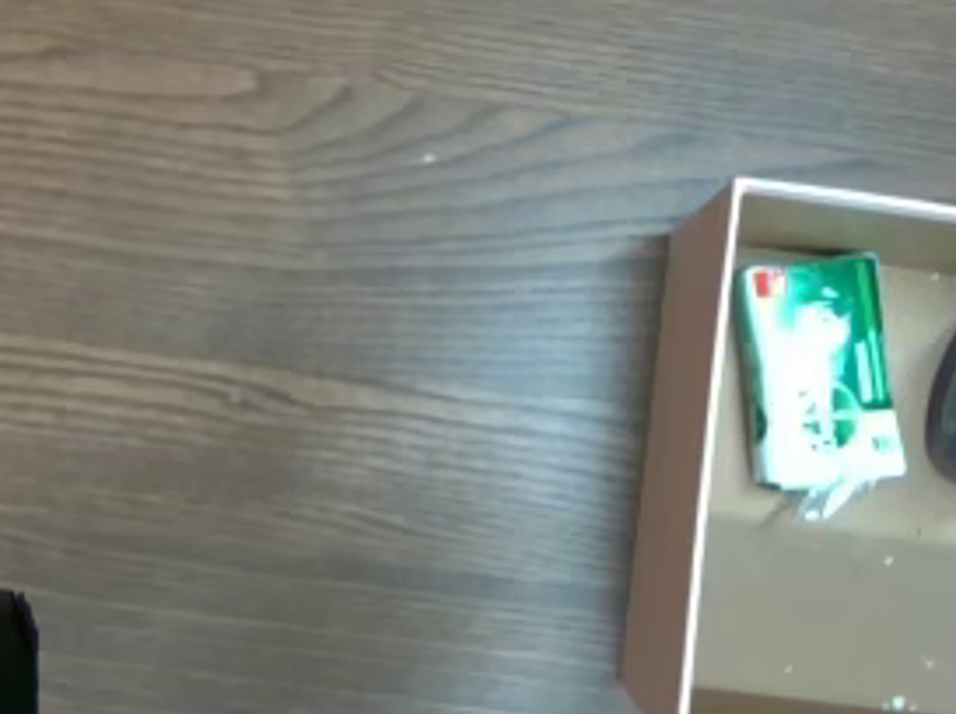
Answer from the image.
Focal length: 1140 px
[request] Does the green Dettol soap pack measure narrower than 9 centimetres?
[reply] yep
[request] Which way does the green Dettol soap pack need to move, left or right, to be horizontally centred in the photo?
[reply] left
